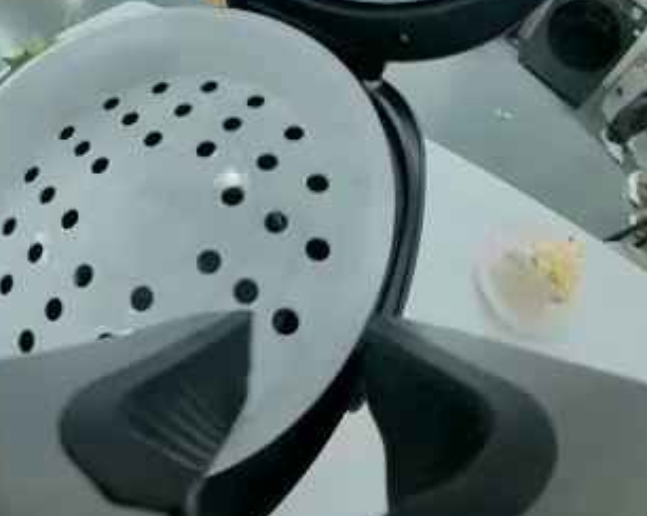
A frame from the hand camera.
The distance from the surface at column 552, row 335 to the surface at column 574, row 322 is 4.4 cm.
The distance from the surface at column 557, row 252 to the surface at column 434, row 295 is 13.8 cm.
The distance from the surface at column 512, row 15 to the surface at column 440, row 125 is 158.5 cm.
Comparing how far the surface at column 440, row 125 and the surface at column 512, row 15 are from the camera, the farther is the surface at column 440, row 125.
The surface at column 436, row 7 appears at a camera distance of 11.4 cm.
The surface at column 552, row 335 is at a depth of 34.8 cm.
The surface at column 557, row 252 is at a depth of 30.3 cm.
